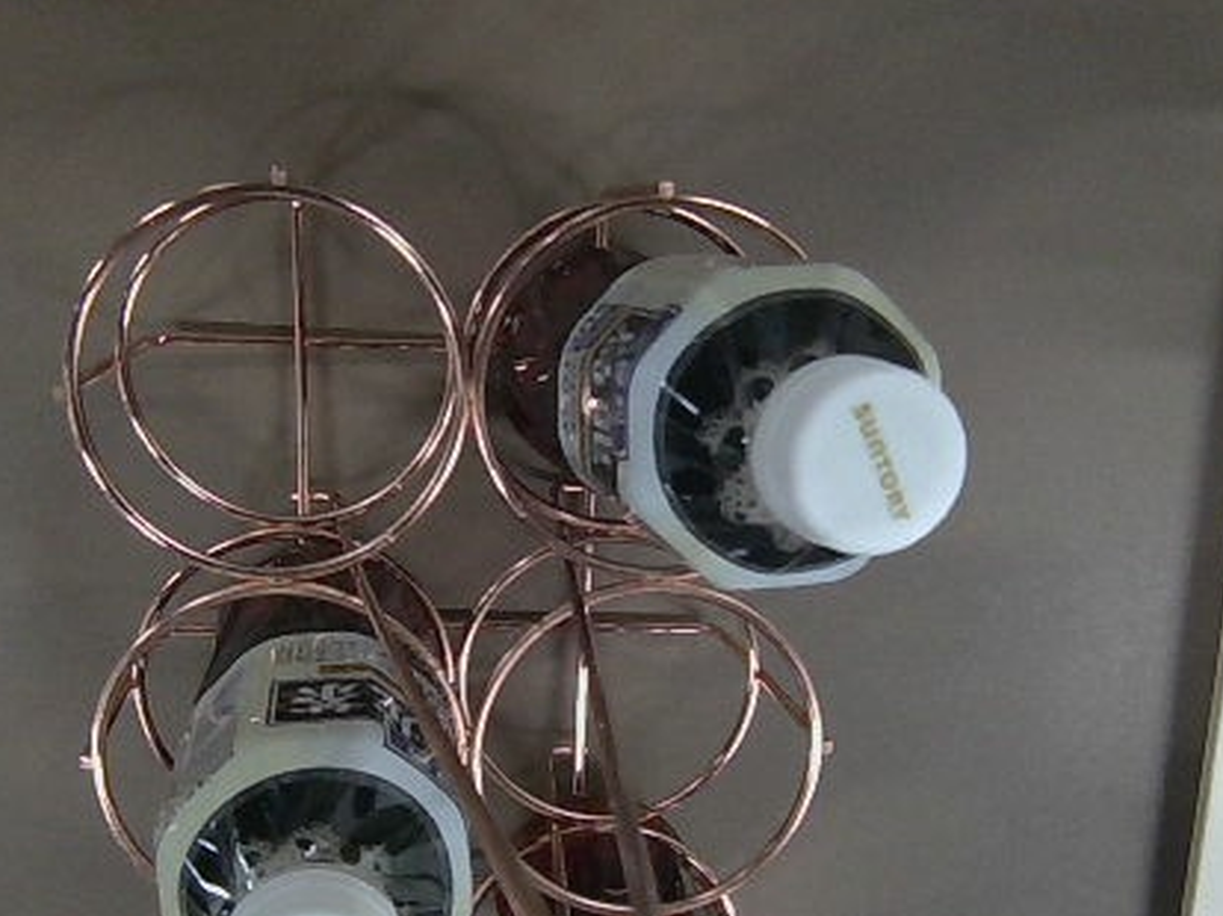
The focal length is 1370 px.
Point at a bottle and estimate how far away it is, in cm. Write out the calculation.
Position in the image: (311, 828)
Edge pixels: (158, 833), (465, 833)
Size in pixels = 465 − 158 = 307 px
Real size ≈ 6.1 cm
Distance = focal length × real size / size in pixels = 1370 × 6.1 / 307 = 27.2 cm
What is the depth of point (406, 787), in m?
0.269
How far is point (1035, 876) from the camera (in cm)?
48.3
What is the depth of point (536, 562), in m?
0.423
